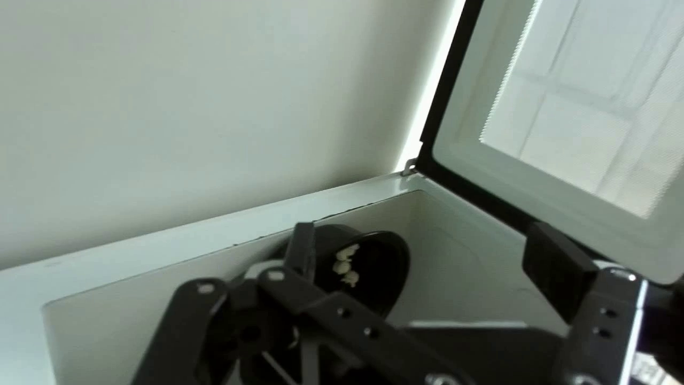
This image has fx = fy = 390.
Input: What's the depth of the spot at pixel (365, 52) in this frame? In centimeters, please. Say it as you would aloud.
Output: Thirty-six centimetres.
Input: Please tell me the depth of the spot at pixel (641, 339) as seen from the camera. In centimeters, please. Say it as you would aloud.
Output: Eleven centimetres.
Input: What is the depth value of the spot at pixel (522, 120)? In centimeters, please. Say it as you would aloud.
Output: Thirty-six centimetres.
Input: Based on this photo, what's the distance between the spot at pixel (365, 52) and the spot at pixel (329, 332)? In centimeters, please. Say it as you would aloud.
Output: Thirty-two centimetres.
